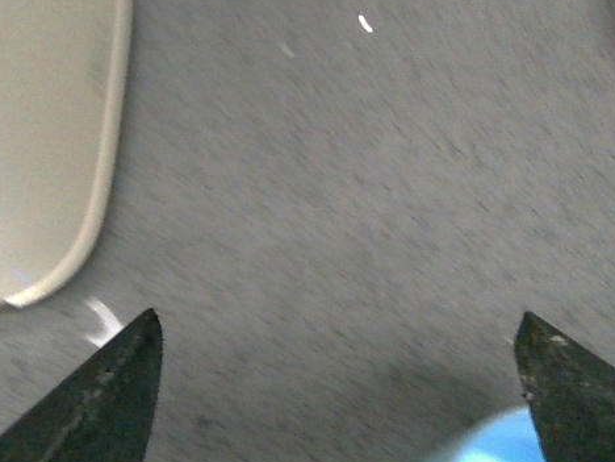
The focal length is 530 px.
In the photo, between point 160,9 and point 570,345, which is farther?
point 160,9

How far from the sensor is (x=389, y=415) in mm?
237

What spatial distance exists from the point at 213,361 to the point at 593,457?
0.603ft

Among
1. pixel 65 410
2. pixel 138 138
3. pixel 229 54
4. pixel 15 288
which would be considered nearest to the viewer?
pixel 65 410

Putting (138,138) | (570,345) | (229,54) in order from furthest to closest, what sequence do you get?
(229,54) → (138,138) → (570,345)

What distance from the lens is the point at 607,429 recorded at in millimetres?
77

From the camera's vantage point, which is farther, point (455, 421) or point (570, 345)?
point (455, 421)

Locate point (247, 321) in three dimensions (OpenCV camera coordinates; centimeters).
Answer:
(-2.9, 4.3, 24.9)

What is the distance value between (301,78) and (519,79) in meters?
0.131

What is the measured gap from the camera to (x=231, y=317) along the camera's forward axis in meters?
0.248

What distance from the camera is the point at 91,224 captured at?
242 mm

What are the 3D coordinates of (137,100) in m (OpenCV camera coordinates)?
(-0.097, -0.074, 0.294)

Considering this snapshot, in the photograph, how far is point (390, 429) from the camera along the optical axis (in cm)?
23.4

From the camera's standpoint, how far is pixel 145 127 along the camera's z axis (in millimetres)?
287

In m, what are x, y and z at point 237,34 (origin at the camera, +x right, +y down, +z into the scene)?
(-0.043, -0.120, 0.320)

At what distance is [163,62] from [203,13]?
0.148 feet

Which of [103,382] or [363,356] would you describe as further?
[363,356]

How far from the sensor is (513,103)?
312mm

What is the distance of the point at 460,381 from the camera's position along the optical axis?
245 millimetres

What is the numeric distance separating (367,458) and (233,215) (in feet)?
0.433

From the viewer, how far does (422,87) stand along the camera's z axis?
313mm

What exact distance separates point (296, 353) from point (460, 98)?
0.178 metres

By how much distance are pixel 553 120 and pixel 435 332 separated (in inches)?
5.89
